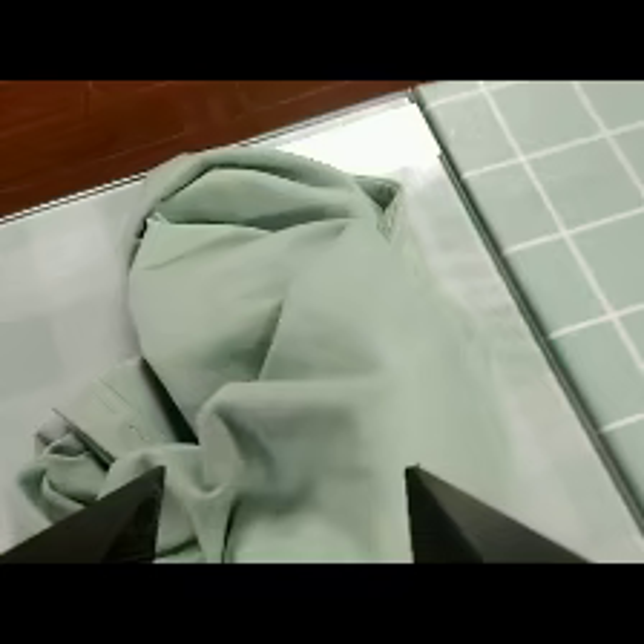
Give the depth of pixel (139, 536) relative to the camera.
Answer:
16.9 cm
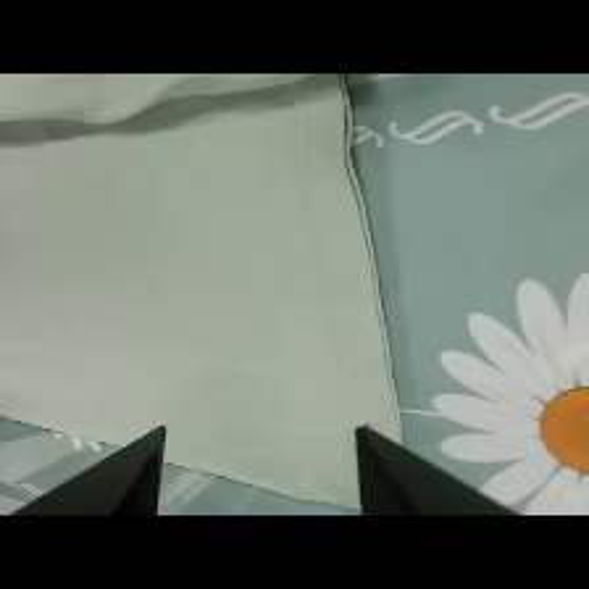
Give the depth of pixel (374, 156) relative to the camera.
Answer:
22.2 cm
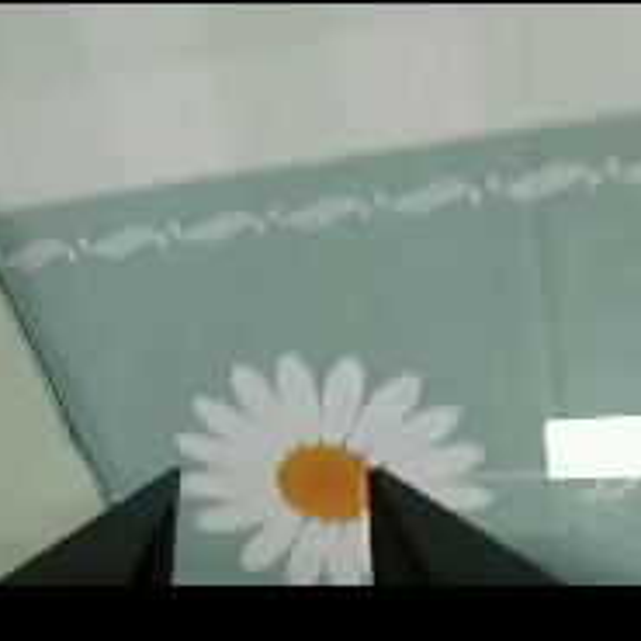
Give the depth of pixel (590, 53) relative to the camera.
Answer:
24.2 cm
